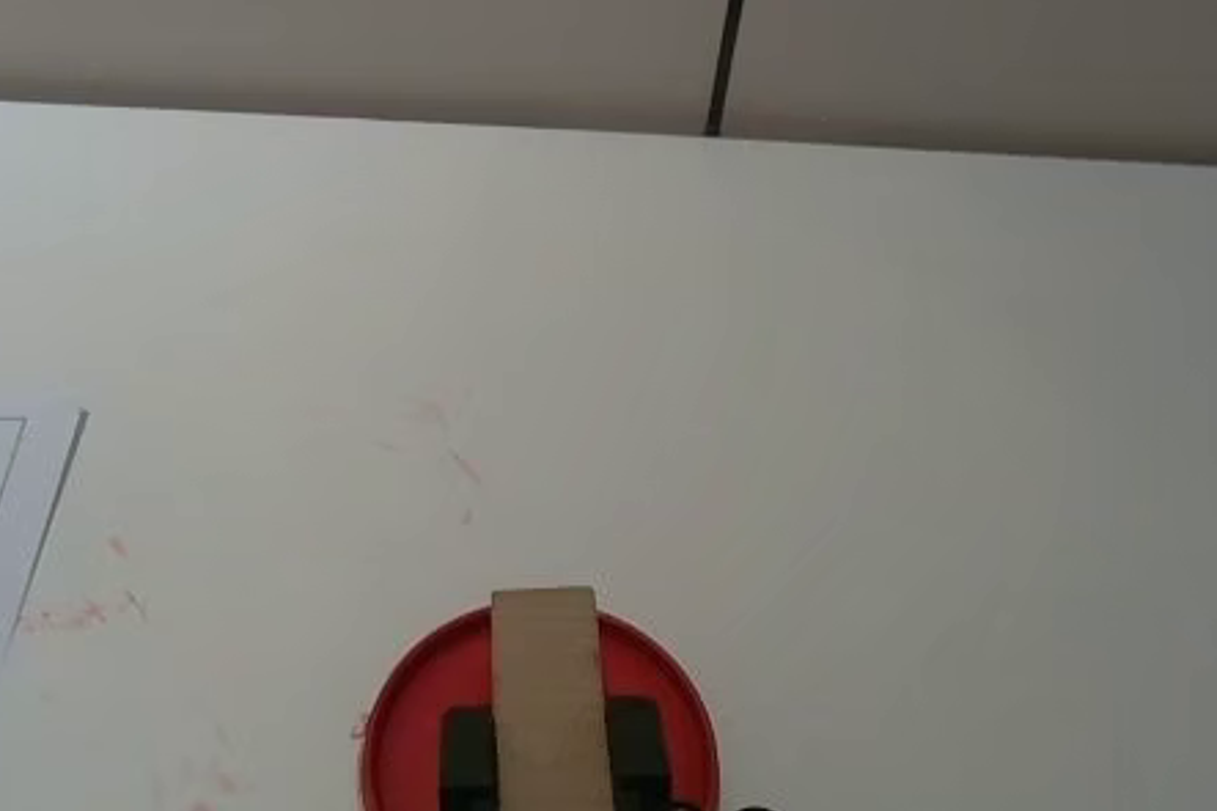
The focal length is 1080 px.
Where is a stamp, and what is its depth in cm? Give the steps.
Position in the image: (550, 683)
Edge pixels: (495, 749), (605, 743)
Apparent span = √((605 − 495)² + (749 − 743)²) = 110 px
Actual span ≈ 1.7 cm
Depth = focal length × actual span ÷ apparent span = 1080 × 1.7 ÷ 110 = 16.7 cm
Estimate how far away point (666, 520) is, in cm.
26.5
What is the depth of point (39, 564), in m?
0.247
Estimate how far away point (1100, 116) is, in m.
0.359
